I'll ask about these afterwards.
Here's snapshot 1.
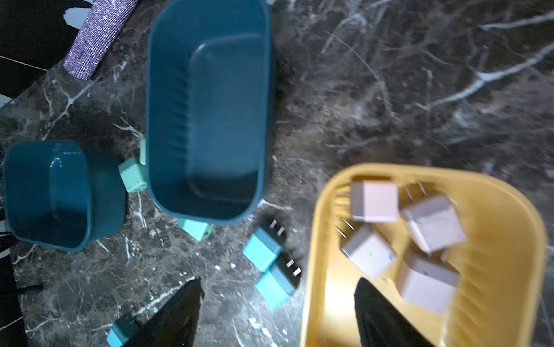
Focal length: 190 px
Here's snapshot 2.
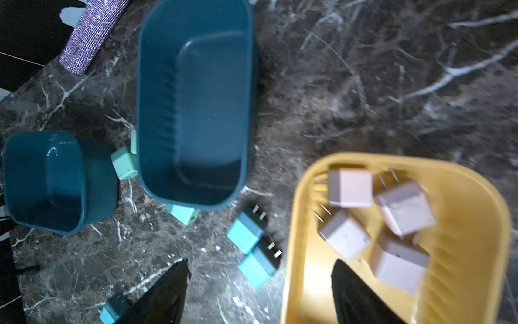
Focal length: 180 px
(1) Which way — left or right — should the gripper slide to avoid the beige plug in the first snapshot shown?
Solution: left
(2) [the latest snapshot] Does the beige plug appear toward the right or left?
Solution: right
